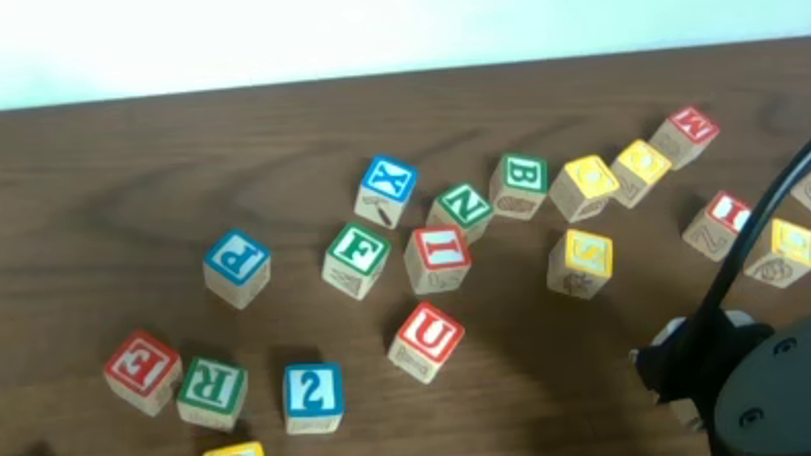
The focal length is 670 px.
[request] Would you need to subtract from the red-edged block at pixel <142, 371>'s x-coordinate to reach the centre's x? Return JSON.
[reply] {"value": "no"}
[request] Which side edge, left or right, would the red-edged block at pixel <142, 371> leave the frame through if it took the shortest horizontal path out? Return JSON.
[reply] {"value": "left"}
